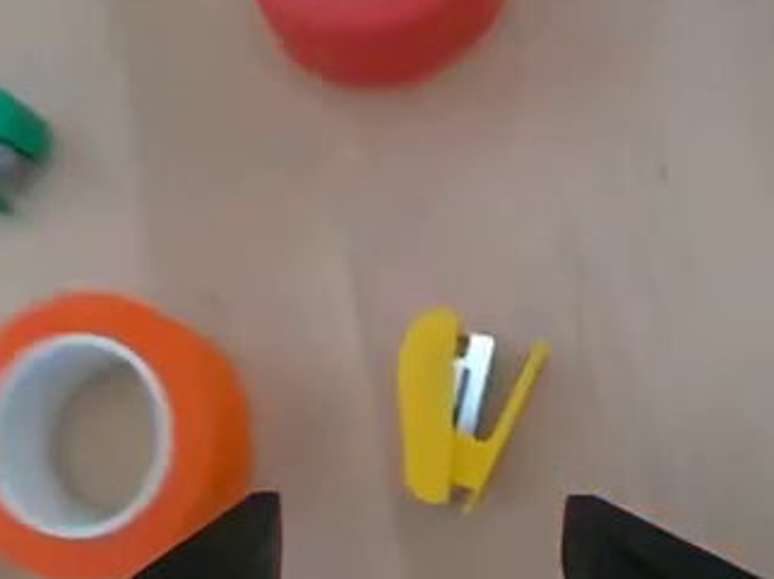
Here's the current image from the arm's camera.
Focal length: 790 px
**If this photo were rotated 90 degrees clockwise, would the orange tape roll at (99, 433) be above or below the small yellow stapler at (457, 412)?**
Above

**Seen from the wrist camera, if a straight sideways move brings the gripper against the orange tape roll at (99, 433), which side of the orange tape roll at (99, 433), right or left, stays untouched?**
Left

